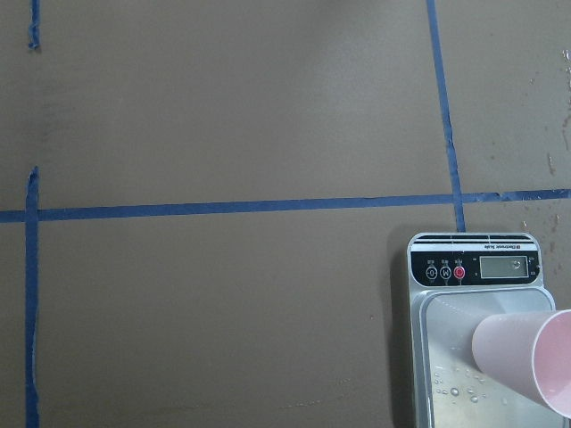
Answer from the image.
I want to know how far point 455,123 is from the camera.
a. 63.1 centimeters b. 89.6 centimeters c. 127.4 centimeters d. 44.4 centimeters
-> d
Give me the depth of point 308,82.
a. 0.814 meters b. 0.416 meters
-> b
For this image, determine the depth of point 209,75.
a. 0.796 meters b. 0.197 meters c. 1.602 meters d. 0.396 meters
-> d
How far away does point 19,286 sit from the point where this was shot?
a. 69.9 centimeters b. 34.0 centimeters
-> b
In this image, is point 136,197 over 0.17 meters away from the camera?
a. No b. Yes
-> b
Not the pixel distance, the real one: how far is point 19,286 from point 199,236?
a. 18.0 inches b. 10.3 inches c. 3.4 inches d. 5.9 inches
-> d
